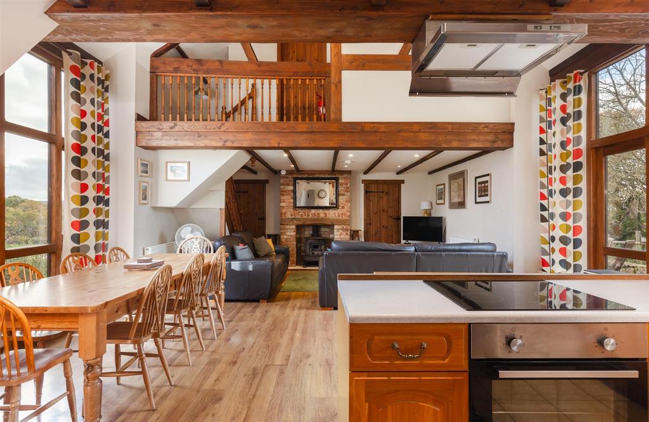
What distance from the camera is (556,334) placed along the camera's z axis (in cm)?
125

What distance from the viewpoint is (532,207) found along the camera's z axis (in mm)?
4879

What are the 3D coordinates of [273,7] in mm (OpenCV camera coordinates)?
(-284, -1129, 1921)

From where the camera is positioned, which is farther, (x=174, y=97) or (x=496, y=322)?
(x=174, y=97)

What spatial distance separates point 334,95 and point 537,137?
9.45ft

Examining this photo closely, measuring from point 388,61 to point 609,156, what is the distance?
9.83 ft

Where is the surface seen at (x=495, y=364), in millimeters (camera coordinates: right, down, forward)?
(612, 551, 1238)

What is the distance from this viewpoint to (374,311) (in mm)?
1290

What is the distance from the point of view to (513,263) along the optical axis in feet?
16.1

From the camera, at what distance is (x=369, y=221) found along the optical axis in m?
8.89

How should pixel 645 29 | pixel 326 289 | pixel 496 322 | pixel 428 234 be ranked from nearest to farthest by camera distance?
pixel 496 322 → pixel 645 29 → pixel 326 289 → pixel 428 234

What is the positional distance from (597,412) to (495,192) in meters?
4.61

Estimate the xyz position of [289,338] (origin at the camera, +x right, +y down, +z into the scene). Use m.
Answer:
(-0.34, 1.27, 3.42)

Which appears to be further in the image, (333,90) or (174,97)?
(174,97)

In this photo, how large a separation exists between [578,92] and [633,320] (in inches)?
157

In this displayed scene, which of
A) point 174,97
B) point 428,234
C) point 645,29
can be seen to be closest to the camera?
point 645,29

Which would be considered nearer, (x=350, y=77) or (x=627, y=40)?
(x=627, y=40)

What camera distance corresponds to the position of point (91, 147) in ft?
13.2

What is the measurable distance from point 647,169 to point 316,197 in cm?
600

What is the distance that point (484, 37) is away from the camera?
1.50 m

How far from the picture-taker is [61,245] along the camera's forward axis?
3.83 meters

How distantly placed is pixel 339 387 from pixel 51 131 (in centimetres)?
405

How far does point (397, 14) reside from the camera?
1907mm
